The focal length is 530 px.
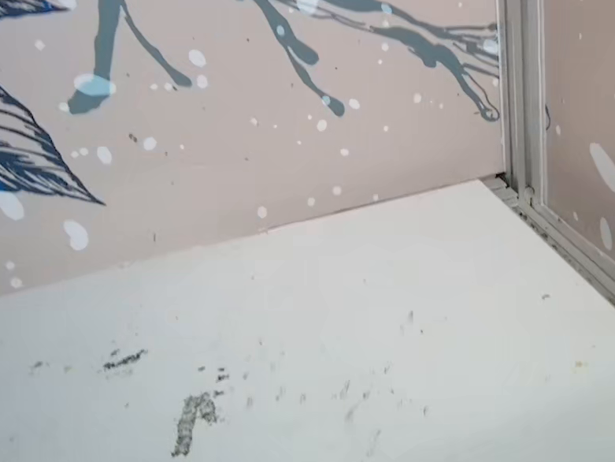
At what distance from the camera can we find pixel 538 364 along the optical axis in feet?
1.04

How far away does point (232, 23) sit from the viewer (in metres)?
0.52

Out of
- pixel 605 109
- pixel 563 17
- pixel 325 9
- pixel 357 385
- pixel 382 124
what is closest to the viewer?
pixel 357 385

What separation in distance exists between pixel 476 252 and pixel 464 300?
0.215ft

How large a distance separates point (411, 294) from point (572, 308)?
0.408ft

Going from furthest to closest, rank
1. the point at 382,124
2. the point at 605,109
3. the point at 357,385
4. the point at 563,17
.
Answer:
the point at 382,124, the point at 563,17, the point at 605,109, the point at 357,385

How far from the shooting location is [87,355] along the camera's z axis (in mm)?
448

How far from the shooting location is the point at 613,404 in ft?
0.90

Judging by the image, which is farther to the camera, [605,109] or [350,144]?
[350,144]

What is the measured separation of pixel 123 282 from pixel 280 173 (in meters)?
0.17

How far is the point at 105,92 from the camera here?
541mm

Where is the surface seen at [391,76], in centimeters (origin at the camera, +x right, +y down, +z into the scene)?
(8.8, -15.1, 54.8)

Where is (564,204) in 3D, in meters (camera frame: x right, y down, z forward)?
(0.277, -0.026, 0.530)

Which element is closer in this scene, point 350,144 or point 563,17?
point 563,17

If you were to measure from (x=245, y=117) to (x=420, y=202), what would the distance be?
7.47 inches

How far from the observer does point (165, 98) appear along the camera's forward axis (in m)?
0.55

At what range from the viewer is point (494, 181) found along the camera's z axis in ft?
1.93

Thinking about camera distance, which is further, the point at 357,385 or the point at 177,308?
the point at 177,308

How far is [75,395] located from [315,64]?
32.2 centimetres

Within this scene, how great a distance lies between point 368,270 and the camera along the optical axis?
45.5 centimetres

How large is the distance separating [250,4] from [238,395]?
328 millimetres

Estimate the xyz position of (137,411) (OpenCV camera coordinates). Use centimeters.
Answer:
(-9.7, 10.3, 38.2)

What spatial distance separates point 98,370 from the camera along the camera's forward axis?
0.43 meters
